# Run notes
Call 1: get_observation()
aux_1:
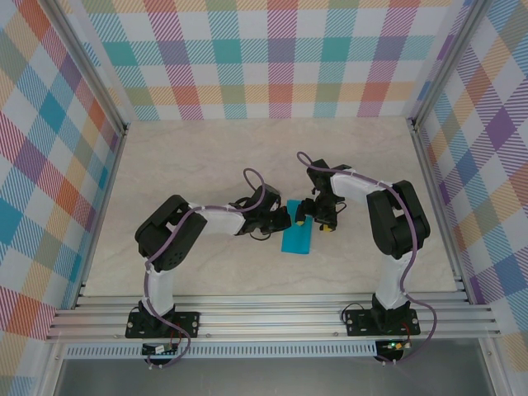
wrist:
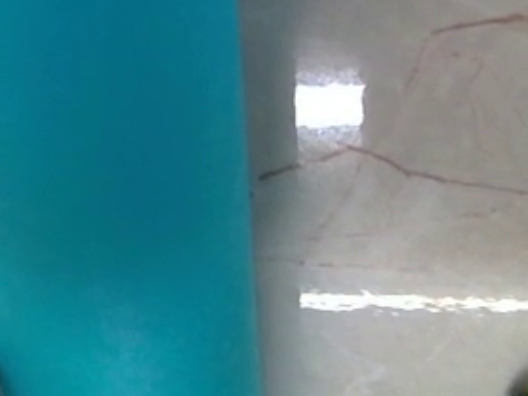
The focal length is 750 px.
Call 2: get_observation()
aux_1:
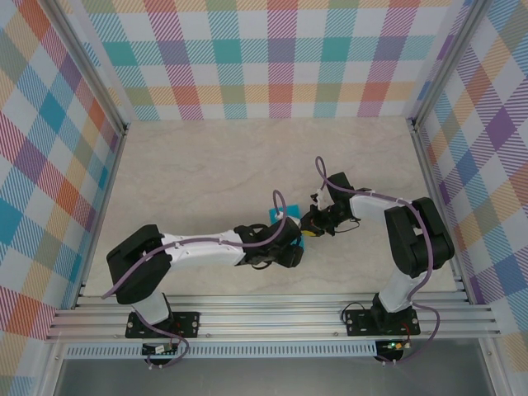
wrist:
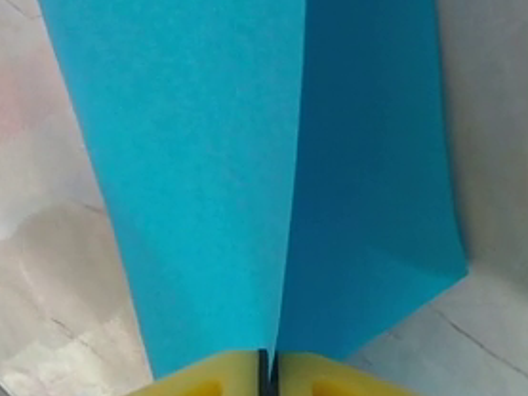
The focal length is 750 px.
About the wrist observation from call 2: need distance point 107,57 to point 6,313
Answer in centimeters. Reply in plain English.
I'd say 18.2cm.
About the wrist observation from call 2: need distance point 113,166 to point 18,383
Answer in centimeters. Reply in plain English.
My estimate is 20.7cm.
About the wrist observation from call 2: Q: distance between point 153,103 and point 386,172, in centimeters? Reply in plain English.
roughly 5.4cm
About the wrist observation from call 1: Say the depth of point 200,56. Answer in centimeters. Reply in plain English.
Roughly 6.3cm from the viewpoint.
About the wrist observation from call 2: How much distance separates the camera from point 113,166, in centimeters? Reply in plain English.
That's 16.2cm.
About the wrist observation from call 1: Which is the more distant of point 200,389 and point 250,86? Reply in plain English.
Point 200,389 is farther.
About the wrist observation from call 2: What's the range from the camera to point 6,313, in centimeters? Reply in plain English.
About 29.2cm.
